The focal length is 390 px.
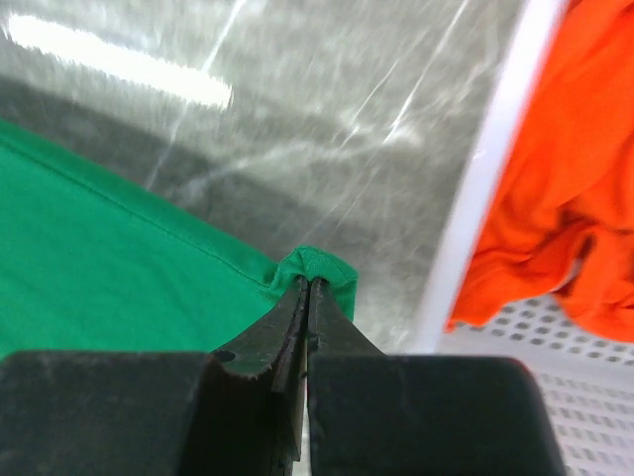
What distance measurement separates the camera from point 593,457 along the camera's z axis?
22.0 centimetres

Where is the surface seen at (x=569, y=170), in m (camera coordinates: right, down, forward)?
(0.137, -0.037, 0.217)

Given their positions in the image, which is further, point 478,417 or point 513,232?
point 513,232

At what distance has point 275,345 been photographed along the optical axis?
8.2cm

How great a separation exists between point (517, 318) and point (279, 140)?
21.0 cm

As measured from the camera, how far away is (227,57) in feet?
0.772

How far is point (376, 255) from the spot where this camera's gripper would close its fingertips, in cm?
12.9

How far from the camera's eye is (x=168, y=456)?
1.14 inches

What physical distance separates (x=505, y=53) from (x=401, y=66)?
0.065 m

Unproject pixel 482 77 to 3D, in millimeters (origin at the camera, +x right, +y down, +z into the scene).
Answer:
(99, -99, 242)

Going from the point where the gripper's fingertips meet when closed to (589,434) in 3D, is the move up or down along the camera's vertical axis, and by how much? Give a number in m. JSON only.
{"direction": "down", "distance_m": 0.101}

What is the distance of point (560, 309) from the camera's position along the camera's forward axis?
0.913ft

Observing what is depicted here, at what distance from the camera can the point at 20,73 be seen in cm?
23.4

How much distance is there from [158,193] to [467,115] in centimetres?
20.7

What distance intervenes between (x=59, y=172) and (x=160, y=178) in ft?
0.262

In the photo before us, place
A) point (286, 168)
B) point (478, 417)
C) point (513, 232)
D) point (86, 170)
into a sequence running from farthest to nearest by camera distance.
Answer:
point (286, 168) → point (513, 232) → point (86, 170) → point (478, 417)

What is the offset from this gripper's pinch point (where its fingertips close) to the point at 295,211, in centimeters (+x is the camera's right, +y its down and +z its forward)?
(-1.4, -3.5, 11.2)

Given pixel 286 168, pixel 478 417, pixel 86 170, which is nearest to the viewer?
pixel 478 417

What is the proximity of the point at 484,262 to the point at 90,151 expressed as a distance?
0.843 ft

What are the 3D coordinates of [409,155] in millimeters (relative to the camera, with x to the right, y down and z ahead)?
(55, -53, 253)

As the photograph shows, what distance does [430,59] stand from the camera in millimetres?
239

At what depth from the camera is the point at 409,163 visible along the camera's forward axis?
25.5 centimetres

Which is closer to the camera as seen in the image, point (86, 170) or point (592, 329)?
point (86, 170)

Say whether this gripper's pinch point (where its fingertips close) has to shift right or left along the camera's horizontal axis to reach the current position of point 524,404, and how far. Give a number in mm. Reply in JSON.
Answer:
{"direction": "right", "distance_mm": 21}

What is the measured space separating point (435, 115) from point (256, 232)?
0.458 feet

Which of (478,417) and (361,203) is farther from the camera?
(361,203)

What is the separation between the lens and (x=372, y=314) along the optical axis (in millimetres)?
283
